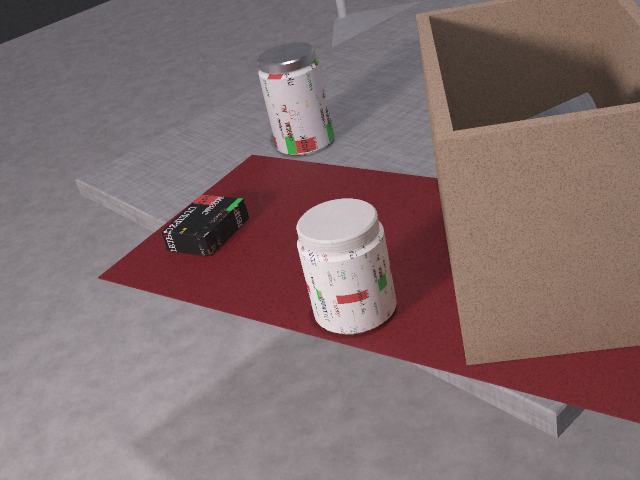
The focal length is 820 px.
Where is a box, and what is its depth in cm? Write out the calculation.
Pixel: (205, 225)
Opposite edges: (177, 251), (235, 198)
Size in the image = √((235 − 177)² + (251 − 198)²) = 79 px
Actual size ≈ 9.6 cm
Distance from the camera = focal length × actual size / size in the image = 820 × 9.6 / 79 = 99.6 cm
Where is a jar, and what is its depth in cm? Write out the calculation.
Pixel: (295, 98)
Opposite edges: (283, 44), (309, 154)
Size in the image = √((309 − 283)² + (154 − 44)²) = 113 px
Actual size ≈ 15.1 cm
Distance from the camera = focal length × actual size / size in the image = 820 × 15.1 / 113 = 109.6 cm
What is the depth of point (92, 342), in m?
2.200
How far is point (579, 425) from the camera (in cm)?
164.1
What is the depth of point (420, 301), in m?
0.811
